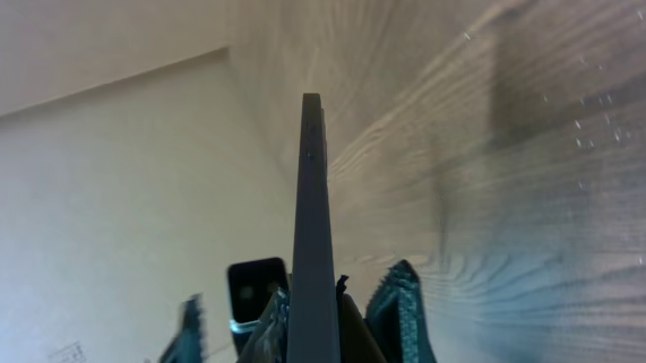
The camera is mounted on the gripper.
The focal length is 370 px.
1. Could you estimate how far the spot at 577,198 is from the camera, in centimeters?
22.1 centimeters
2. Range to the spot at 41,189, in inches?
29.7 inches
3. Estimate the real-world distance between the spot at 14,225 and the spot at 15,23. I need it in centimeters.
41.6 centimeters
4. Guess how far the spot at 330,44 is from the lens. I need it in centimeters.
40.9 centimeters
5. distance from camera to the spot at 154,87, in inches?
33.6 inches
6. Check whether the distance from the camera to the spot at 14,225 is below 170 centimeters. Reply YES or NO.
YES
